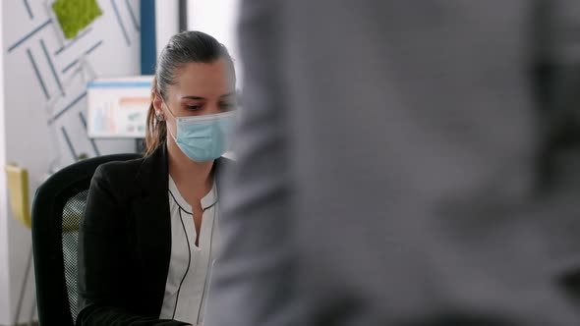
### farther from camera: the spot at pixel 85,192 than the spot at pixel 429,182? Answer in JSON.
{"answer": true}

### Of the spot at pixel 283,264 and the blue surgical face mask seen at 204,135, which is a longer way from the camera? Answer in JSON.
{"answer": "blue surgical face mask seen at 204,135"}

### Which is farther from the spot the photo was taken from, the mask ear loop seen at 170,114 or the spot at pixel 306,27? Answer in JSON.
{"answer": "mask ear loop seen at 170,114"}

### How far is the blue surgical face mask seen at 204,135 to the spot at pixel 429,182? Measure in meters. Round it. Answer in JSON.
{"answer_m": 1.0}

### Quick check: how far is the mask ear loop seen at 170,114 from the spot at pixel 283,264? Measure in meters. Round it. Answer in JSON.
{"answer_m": 1.0}

